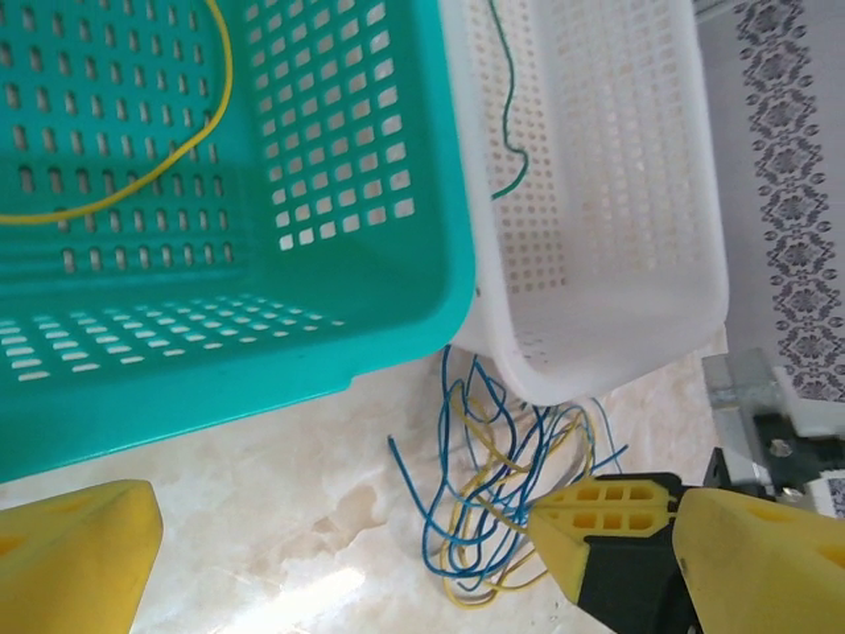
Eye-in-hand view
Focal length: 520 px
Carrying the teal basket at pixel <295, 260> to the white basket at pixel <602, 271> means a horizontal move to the right in the frame.
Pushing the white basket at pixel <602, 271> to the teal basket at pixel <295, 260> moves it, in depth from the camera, closer
